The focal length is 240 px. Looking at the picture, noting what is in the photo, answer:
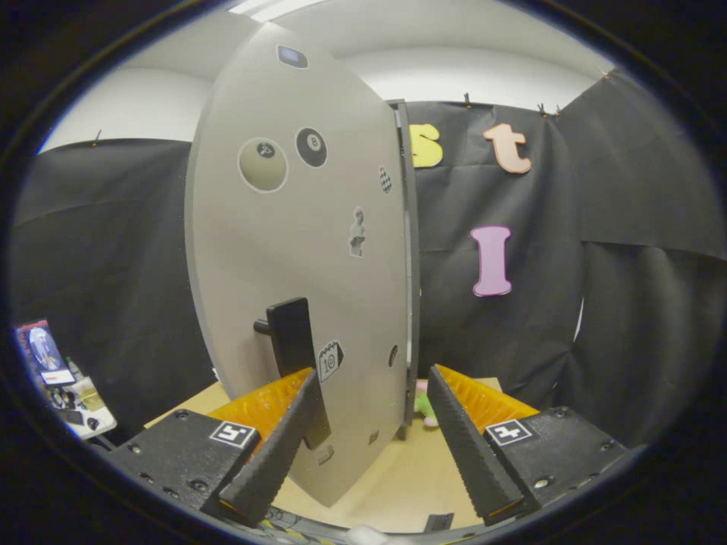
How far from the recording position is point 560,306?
785mm

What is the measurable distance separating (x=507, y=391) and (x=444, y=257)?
0.81 meters

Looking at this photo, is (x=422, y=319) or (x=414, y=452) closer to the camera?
(x=414, y=452)

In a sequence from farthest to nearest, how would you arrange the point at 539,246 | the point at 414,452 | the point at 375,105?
the point at 539,246
the point at 414,452
the point at 375,105

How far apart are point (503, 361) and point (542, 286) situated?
1.356ft

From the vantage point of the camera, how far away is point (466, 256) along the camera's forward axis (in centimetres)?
90.9

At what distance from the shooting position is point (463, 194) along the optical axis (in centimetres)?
88.7

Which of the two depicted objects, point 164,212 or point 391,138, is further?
point 164,212

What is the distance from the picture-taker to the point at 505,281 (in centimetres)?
86.2

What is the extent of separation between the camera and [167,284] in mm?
934

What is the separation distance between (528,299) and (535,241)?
0.900 ft

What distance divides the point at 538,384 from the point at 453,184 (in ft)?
3.78

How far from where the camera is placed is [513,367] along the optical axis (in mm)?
867

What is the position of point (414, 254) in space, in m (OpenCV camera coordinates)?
(0.090, -0.036, 0.424)

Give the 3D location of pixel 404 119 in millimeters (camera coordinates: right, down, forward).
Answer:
(81, -350, 386)

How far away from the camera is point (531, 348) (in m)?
0.84

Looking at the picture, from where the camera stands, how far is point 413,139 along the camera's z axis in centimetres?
90.6

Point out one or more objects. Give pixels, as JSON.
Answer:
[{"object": "pink-and-green shoe", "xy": [425, 405]}]
